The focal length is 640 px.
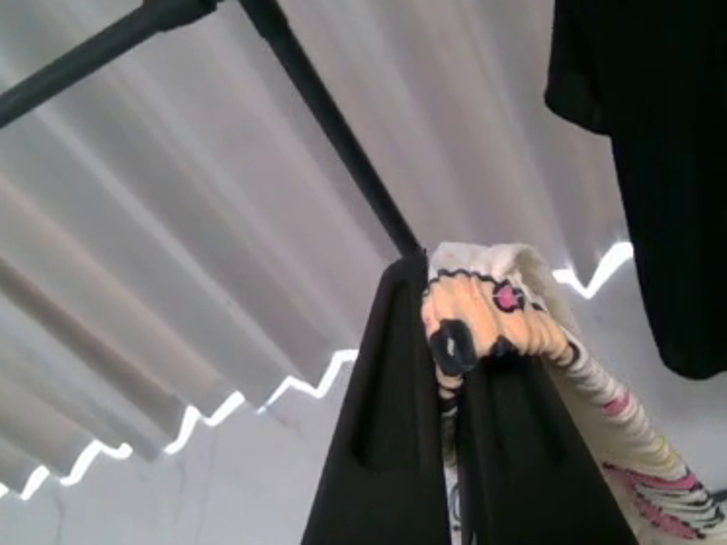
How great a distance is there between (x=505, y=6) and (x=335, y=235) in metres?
0.601

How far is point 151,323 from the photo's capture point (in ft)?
5.164

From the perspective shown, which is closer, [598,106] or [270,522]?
[598,106]

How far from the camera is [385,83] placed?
48.03 inches

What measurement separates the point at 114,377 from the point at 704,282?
4.504ft

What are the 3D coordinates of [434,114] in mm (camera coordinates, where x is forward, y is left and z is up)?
(1276, -142, 314)

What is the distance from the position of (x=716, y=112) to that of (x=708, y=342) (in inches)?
14.07

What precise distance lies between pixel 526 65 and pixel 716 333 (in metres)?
0.638

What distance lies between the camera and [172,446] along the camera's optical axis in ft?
5.933

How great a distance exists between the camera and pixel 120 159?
1.240 m

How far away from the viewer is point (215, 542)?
155.3 centimetres

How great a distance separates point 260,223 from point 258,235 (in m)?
0.034

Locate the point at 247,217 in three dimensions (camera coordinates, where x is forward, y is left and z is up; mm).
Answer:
(1406, 255, 117)

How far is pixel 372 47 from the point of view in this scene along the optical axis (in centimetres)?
116.4

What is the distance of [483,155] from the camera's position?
1356 millimetres

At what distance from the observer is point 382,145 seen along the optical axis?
4.335 feet

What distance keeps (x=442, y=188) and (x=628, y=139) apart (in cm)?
71.8

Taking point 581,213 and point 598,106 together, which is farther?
point 581,213

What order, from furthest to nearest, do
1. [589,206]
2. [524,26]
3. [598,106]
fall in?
1. [589,206]
2. [524,26]
3. [598,106]

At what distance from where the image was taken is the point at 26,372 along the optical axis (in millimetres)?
1614

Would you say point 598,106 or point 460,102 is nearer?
point 598,106

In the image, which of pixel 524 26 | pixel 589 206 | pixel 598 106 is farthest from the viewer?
pixel 589 206

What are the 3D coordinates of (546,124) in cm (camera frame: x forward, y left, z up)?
(130.8, -37.6, 30.4)
